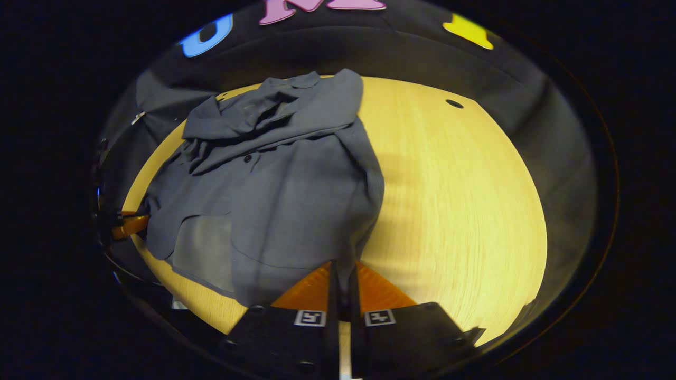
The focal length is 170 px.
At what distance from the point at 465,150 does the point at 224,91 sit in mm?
1007

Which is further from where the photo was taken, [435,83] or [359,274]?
[435,83]

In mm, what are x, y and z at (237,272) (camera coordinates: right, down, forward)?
(-95, 84, 123)

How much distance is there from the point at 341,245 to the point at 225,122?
245mm

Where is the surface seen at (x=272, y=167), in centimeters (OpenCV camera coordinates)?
(-8.1, -3.7, 19.2)

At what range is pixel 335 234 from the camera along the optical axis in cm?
14.6

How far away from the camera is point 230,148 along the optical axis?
210 mm

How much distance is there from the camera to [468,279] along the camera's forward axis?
0.353 ft

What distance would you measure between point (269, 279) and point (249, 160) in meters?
0.177

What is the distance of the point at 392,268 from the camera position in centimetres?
12.7

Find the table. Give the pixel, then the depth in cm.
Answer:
[454,200], 16.0 cm

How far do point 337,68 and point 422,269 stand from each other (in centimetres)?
63.7

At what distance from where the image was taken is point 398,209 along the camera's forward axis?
160 millimetres

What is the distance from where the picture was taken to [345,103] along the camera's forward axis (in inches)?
9.61

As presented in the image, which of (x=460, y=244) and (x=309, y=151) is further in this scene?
(x=309, y=151)

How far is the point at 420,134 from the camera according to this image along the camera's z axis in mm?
230

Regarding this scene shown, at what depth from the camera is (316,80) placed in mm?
422

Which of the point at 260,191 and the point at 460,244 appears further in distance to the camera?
the point at 260,191
